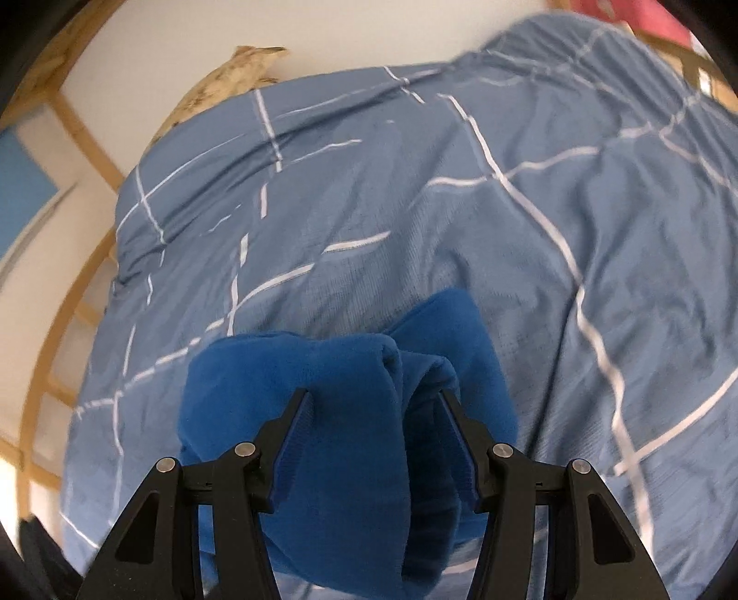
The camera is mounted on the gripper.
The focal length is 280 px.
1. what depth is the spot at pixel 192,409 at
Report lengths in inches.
Relative to the camera, the spot at pixel 192,409 sits at a depth of 5.9 in.
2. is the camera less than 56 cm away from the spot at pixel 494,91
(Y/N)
Y
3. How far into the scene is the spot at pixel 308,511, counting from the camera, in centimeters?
The camera is separated from the spot at pixel 308,511 by 9.4 cm.
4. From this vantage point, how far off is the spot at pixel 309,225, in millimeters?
From where the picture was taken, the spot at pixel 309,225 is about 276 mm away.
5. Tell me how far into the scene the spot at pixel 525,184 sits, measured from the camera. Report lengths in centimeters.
The camera sees the spot at pixel 525,184 at a depth of 22.4 cm.
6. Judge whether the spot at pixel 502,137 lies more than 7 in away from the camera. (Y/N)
Y
